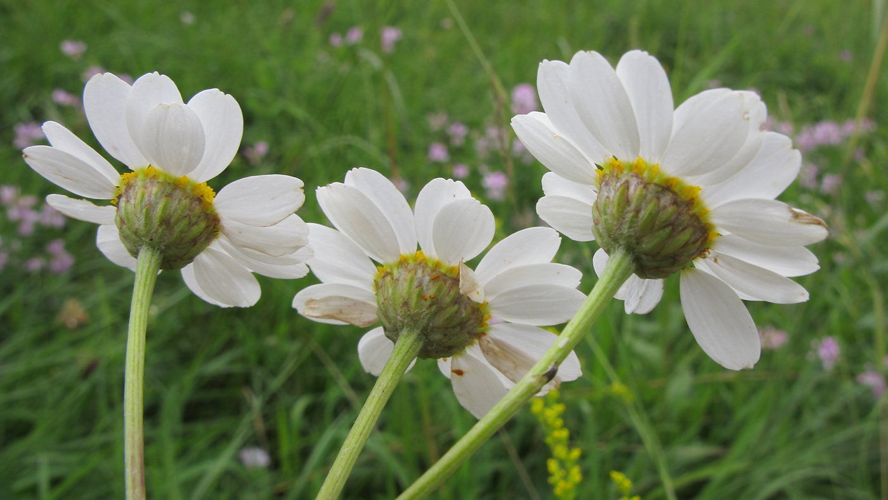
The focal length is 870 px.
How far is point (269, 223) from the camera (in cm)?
9.7
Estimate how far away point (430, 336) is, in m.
0.099
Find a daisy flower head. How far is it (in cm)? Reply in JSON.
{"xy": [672, 192], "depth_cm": 9.7}
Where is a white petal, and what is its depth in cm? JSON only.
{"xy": [769, 223], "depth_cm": 9.1}
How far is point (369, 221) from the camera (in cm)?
10.1
